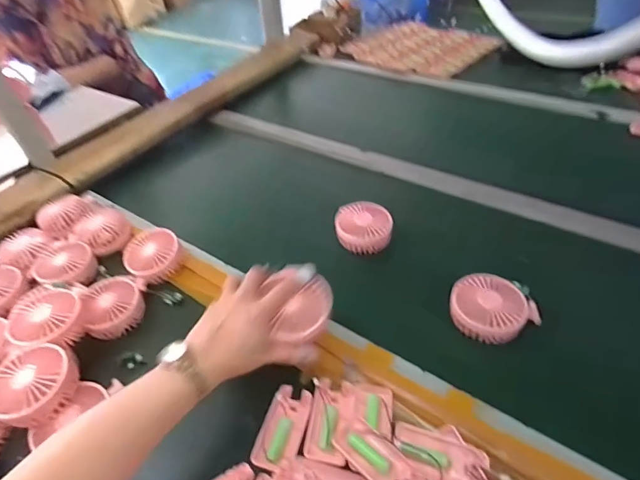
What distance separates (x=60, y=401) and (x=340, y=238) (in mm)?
434

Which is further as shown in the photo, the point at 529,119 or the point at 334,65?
the point at 334,65

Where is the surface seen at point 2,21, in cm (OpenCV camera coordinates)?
(-89.9, -61.9, 110.5)

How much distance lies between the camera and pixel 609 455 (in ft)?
1.71

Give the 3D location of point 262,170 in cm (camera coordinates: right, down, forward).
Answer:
(-13.4, -16.0, 92.6)

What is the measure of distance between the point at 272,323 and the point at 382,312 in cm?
35.4

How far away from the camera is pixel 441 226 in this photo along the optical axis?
710 millimetres

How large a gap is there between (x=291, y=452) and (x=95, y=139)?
2.559 ft

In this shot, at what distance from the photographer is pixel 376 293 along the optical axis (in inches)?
30.14

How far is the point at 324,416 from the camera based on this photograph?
0.46m

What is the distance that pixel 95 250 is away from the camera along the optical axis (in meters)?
0.66

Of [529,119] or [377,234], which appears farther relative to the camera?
[529,119]

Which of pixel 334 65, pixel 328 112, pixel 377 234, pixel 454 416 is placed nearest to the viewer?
pixel 454 416

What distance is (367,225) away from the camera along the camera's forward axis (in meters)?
0.63

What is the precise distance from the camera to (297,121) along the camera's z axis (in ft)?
4.61

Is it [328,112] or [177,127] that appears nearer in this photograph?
[177,127]

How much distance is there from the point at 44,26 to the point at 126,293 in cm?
100.8

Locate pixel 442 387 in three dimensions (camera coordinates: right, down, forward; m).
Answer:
(0.141, 0.172, 0.468)

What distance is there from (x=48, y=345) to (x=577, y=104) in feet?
3.56

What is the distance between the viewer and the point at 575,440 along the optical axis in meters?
0.59

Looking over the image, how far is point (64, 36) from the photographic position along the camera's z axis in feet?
3.67

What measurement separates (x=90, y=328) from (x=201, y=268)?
0.18m

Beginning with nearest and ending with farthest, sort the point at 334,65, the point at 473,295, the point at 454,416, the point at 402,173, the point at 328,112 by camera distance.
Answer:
the point at 454,416, the point at 473,295, the point at 402,173, the point at 334,65, the point at 328,112
